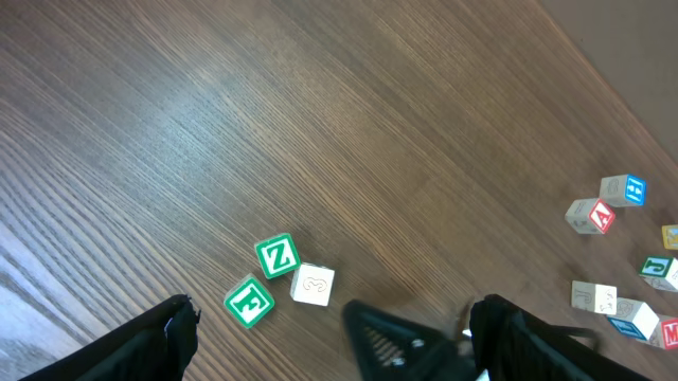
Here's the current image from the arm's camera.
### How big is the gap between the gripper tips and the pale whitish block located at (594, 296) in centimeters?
39.3 cm

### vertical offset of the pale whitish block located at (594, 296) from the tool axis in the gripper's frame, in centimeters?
19.0 cm down

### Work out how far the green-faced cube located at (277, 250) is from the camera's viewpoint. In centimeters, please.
28.0 cm

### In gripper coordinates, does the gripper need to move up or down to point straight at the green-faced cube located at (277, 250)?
Down

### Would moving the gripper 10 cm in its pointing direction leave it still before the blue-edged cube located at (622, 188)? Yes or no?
Yes

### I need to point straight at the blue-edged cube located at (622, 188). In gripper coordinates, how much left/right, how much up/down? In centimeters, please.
32.5 cm to the right and 9.7 cm down

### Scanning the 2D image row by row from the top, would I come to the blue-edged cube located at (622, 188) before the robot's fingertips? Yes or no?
Yes

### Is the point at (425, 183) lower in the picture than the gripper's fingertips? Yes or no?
No

